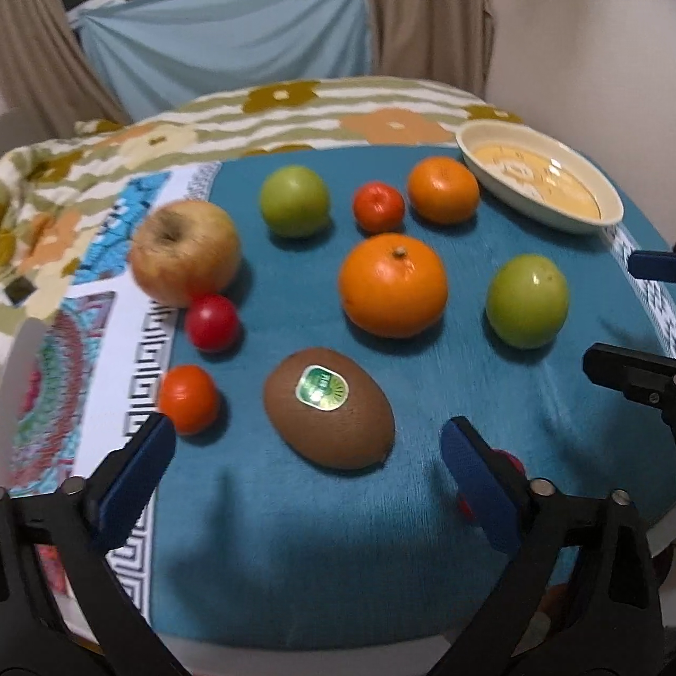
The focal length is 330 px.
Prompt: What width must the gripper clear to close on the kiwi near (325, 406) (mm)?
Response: 64 mm

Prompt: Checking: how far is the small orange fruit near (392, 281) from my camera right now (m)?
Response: 0.155 m

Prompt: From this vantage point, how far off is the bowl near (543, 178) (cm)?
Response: 27.1 cm

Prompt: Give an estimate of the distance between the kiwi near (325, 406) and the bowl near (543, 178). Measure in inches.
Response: 13.9 in

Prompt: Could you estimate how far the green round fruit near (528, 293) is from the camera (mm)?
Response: 141 mm

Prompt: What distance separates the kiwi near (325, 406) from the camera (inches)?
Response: 5.2 in

